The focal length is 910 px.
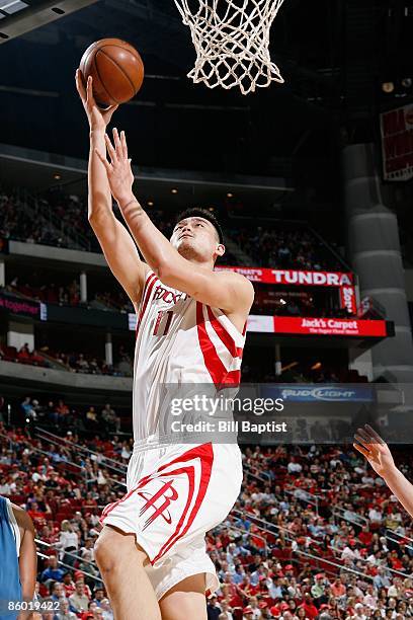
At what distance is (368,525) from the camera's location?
696 inches

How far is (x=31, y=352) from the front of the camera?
24125 mm

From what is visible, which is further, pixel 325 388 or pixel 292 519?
pixel 325 388

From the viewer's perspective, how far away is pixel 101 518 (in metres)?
3.34

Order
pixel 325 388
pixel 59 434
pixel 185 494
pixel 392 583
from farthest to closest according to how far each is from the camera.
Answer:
pixel 325 388
pixel 59 434
pixel 392 583
pixel 185 494

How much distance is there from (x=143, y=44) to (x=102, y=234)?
21682 millimetres

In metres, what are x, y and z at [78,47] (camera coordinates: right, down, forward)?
(-3.79, -7.78, 26.84)

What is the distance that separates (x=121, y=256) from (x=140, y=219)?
528 mm

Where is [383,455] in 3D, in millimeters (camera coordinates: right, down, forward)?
(748, 615, 3836)

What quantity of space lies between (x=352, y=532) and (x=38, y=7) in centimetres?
1202

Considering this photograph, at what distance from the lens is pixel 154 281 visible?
4.04m

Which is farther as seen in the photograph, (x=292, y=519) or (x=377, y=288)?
(x=377, y=288)

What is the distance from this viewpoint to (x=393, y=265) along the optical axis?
27406mm

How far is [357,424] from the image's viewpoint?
25.2 meters

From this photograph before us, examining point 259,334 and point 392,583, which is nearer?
point 392,583

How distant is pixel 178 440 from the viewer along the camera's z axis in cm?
356

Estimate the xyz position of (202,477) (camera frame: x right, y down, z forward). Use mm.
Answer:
(-13, 637, 3443)

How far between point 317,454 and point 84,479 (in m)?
7.14

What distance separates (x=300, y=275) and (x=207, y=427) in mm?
23261

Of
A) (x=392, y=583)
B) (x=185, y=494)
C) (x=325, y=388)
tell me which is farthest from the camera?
(x=325, y=388)

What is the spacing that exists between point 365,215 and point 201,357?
24.7 metres

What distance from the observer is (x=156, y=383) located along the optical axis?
366cm

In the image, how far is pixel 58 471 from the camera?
17.0 m
